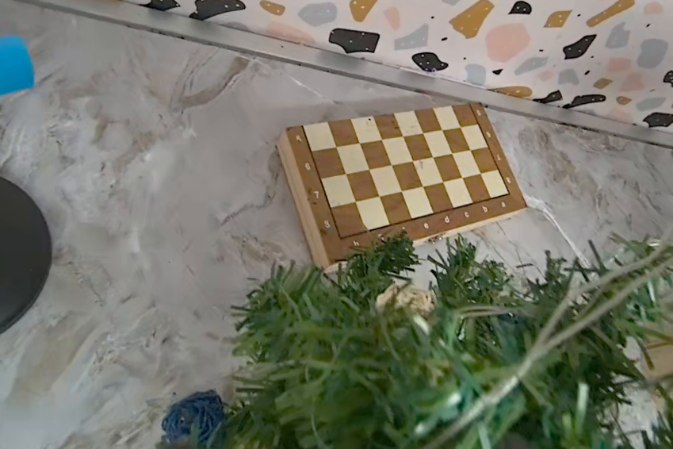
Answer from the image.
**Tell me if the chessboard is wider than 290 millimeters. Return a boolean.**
false

